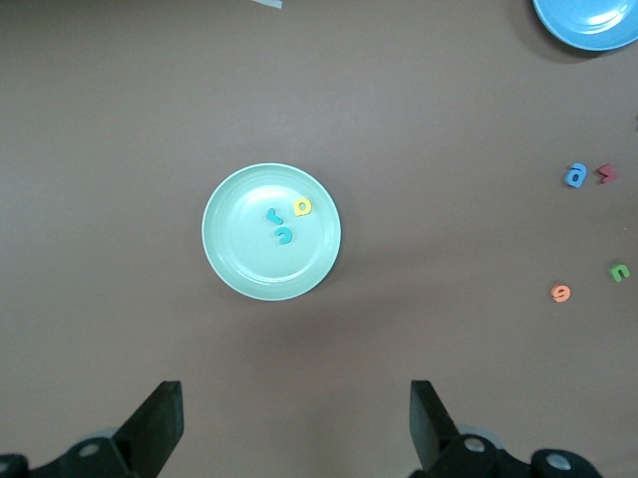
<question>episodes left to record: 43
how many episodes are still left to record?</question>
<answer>43 episodes</answer>
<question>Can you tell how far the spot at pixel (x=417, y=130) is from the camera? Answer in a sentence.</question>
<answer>Seen from the camera, the spot at pixel (x=417, y=130) lies at a depth of 21.8 inches.</answer>
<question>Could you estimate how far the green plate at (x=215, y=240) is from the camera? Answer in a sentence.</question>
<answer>The green plate at (x=215, y=240) sits 22.0 inches from the camera.</answer>
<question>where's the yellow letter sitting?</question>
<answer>The yellow letter is on the teal plate, next to two blue pieces.</answer>
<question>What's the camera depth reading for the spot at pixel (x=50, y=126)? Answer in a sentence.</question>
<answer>The camera's distance to the spot at pixel (x=50, y=126) comes out to 21.4 inches.</answer>
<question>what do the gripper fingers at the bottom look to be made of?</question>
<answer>black plastic or metal, with screws</answer>
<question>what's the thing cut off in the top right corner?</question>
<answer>a blue plate</answer>
